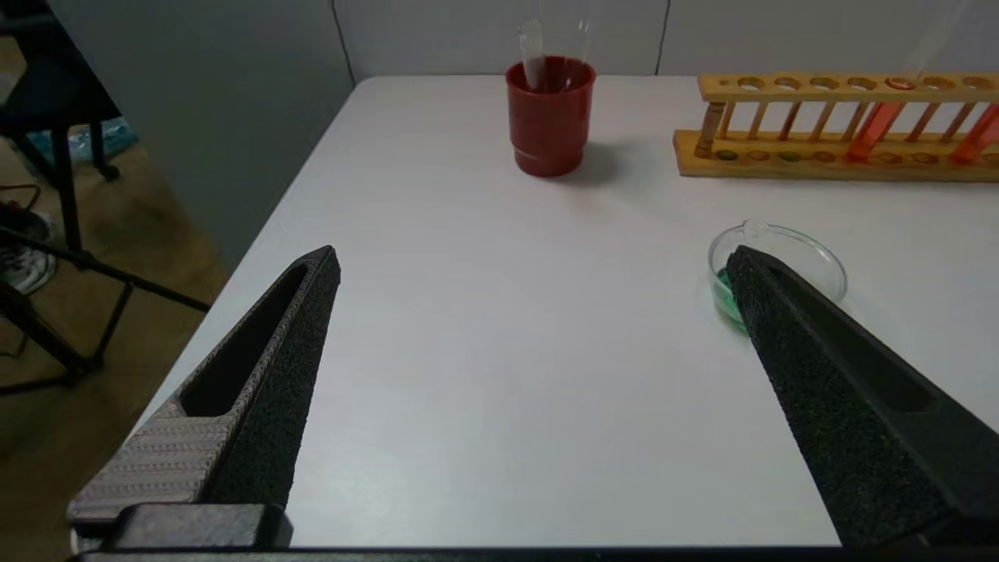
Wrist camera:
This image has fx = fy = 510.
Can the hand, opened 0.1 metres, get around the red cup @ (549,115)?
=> Yes
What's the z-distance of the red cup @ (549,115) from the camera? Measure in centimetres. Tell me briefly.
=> Seen from the camera, the red cup @ (549,115) lies at a depth of 44.6 centimetres.
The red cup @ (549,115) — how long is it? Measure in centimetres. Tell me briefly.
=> At its longest, the red cup @ (549,115) measures roughly 11.5 centimetres.
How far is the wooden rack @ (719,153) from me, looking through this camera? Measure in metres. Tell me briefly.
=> From where the picture was taken, the wooden rack @ (719,153) is about 0.487 metres away.
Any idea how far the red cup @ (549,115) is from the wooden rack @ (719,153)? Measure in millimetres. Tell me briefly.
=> Measured in 3D, the distance from the red cup @ (549,115) to the wooden rack @ (719,153) is 176 millimetres.
